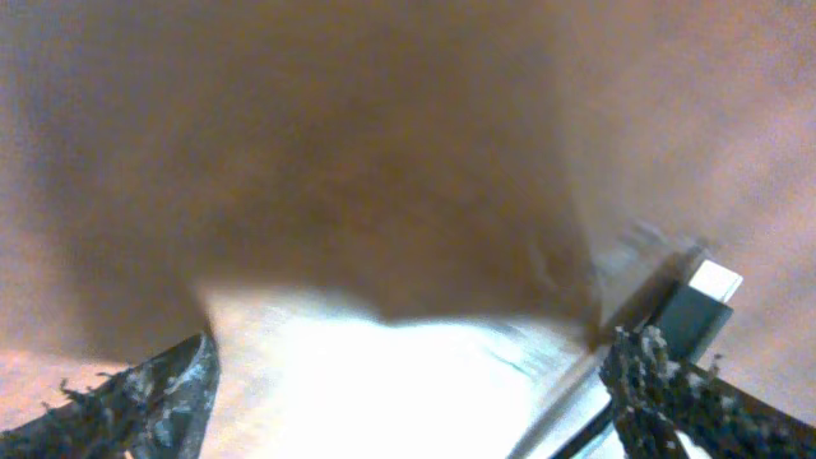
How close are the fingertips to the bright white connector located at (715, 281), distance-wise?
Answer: 7.9 cm.
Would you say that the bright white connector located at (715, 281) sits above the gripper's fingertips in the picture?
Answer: Yes.
